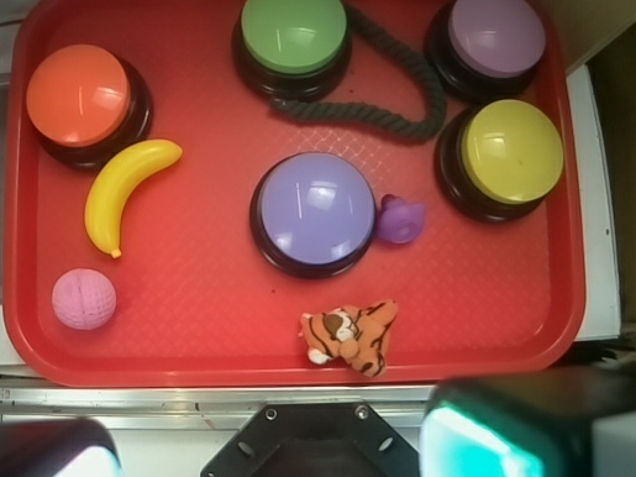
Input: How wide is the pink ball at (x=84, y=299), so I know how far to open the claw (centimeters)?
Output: ~4 cm
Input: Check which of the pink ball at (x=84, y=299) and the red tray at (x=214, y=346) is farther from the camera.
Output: the red tray
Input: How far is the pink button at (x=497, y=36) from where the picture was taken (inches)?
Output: ~11 in
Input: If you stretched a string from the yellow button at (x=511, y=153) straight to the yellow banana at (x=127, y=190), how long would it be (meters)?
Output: ~0.27 m
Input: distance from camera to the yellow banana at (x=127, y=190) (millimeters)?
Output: ~280 mm
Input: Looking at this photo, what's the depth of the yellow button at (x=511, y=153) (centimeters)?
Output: ~28 cm
